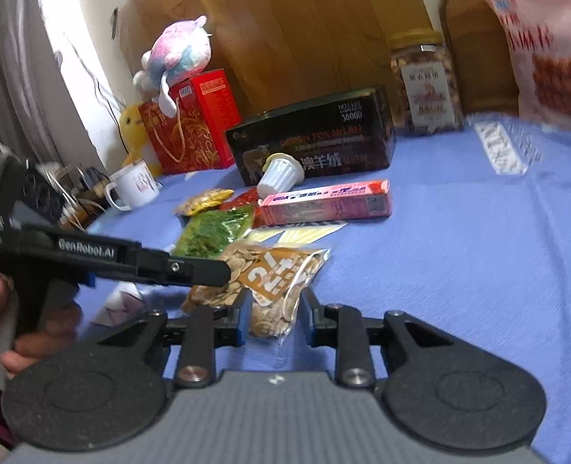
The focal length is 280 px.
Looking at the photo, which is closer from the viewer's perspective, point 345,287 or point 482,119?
point 345,287

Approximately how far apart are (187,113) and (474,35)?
0.534 metres

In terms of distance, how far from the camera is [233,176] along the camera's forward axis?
424 mm

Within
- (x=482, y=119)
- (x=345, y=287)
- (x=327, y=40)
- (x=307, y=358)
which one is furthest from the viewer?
(x=327, y=40)

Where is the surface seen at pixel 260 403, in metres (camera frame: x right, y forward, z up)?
(-0.005, 0.047, -0.034)

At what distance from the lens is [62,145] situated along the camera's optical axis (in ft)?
2.534

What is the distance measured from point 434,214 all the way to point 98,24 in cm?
102.0

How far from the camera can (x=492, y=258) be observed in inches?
5.23

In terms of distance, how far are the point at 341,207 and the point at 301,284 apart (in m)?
0.089

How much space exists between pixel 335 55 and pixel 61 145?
1017 millimetres

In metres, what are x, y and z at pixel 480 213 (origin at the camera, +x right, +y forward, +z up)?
(0.144, 0.167, 0.013)

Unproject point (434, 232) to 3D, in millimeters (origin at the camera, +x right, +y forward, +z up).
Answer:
(104, 174, 0)

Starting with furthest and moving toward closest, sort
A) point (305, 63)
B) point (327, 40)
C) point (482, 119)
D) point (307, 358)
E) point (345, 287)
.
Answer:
point (305, 63), point (327, 40), point (482, 119), point (345, 287), point (307, 358)

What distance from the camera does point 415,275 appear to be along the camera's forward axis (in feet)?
0.499

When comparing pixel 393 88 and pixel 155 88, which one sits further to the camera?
pixel 155 88

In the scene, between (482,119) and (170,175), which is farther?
(170,175)

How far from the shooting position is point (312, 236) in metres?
0.224

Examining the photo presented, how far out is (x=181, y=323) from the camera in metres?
0.085

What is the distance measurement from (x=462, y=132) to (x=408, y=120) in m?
0.083

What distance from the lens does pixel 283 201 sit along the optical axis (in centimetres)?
24.8

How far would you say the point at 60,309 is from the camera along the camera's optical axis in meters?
0.136

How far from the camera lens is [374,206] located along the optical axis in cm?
21.1

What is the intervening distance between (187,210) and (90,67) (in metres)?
0.776
